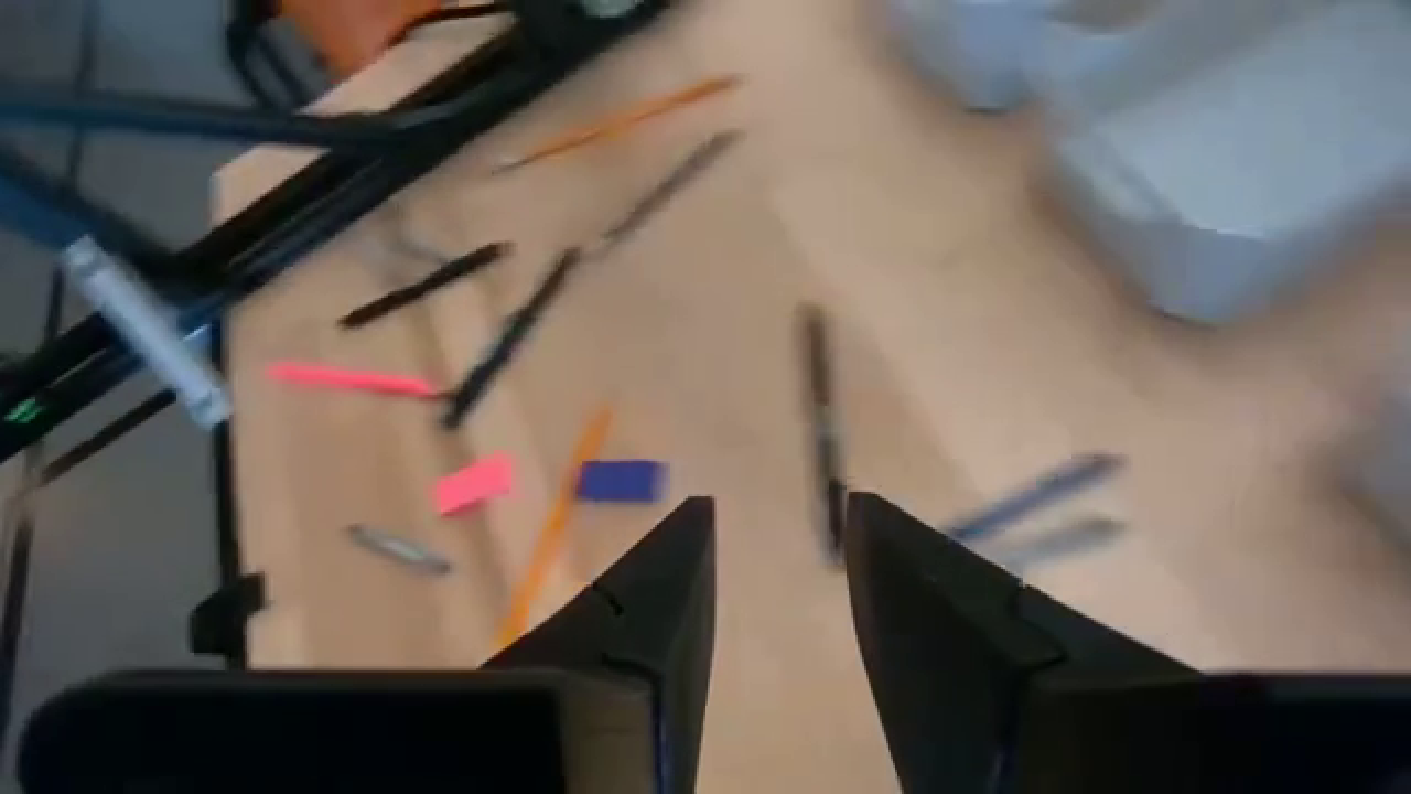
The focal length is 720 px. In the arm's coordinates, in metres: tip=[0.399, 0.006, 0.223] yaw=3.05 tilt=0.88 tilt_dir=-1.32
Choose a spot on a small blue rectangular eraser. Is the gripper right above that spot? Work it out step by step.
Small blue rectangular eraser: pixel (620, 479)
Going straight down, the gripper lands at: (938, 663)
Gap right in the image ≈ -0.153 m
Gap up in the image ≈ 0.100 m
Image right, in the arm's axes = (cos(yaw), sin(yaw)) = (cos(3.05), sin(3.05)) = (-0.996, 0.091)
Image up, in the arm's axes = (-sin(yaw), cos(yaw)) = (-0.091, -0.996)
Move = gap right × image right + gap up × image up = -0.153 × (-0.996, 0.091) + 0.100 × (-0.091, -0.996) = (0.143, -0.114) m
Goal = tip + move = (0.399, 0.006) + (0.143, -0.114) = (0.542, -0.108) m
Length of the move = √(0.143² + (-0.114)²) = 0.183 m
Lined up (within 0.02 m)? 0.183 ≥ 0.02, so no
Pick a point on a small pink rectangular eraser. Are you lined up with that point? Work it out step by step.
Small pink rectangular eraser: pixel (468, 484)
Going straight down, the gripper lands at: (938, 663)
Gap right in the image ≈ -0.255 m
Gap up in the image ≈ 0.110 m
Image right, in the arm's axes = (cos(yaw), sin(yaw)) = (cos(3.05), sin(3.05)) = (-0.996, 0.091)
Image up, in the arm's axes = (-sin(yaw), cos(yaw)) = (-0.091, -0.996)
Move = gap right × image right + gap up × image up = -0.255 × (-0.996, 0.091) + 0.110 × (-0.091, -0.996) = (0.244, -0.133) m
Goal = tip + move = (0.399, 0.006) + (0.244, -0.133) = (0.643, -0.127) m
Length of the move = √(0.244² + (-0.133)²) = 0.278 m
Lined up (within 0.02 m)? 0.278 ≥ 0.02, so no
